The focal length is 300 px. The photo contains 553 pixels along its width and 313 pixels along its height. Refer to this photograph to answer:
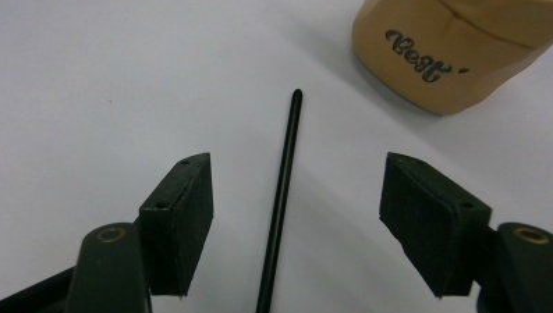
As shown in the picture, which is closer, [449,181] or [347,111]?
[449,181]

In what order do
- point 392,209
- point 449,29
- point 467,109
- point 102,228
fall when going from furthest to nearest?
point 467,109
point 449,29
point 392,209
point 102,228

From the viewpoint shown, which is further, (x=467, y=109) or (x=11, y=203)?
(x=467, y=109)

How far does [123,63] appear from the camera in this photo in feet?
0.538

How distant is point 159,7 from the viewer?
0.588 ft

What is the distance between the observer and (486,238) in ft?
0.223

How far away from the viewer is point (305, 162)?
0.503 feet

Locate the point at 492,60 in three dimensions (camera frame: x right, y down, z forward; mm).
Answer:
(88, -39, 124)

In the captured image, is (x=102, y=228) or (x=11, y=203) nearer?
(x=102, y=228)

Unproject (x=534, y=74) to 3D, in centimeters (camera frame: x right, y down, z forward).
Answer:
(15.7, -5.0, 18.6)

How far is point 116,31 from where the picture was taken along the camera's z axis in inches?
6.73

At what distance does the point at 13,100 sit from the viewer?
15.1 centimetres

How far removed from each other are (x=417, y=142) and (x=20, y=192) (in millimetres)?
197

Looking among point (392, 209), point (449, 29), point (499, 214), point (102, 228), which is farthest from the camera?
point (499, 214)

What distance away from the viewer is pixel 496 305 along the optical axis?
0.201 feet

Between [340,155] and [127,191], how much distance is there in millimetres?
106

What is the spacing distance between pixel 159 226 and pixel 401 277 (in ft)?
0.384

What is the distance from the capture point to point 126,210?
0.138 meters

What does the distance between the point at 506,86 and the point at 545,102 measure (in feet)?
0.076

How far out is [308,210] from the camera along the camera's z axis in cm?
14.5

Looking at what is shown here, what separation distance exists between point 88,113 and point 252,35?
0.099m

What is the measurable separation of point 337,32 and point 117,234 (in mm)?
167

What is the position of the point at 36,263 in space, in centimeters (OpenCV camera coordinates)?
(-10.3, 4.6, 12.7)
